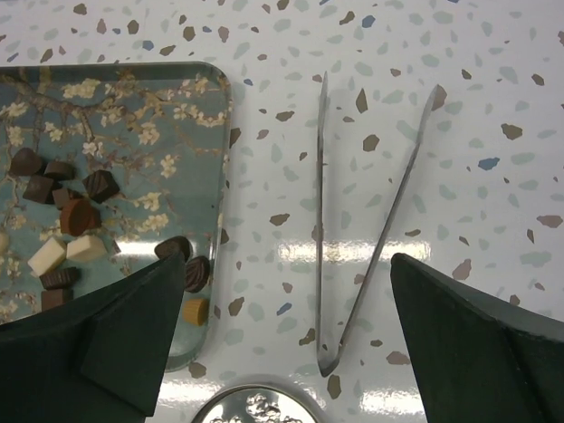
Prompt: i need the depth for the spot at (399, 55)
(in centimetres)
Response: Its depth is about 36.1 centimetres.

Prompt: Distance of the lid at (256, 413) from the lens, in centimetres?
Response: About 31.4 centimetres.

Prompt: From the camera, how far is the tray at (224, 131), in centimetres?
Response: About 36.8 centimetres.

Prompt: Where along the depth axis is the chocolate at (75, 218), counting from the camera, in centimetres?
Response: I'd estimate 33.7 centimetres.

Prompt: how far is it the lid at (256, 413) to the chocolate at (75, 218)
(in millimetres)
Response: Around 245 millimetres.

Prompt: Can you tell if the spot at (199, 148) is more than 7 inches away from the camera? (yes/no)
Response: Yes.

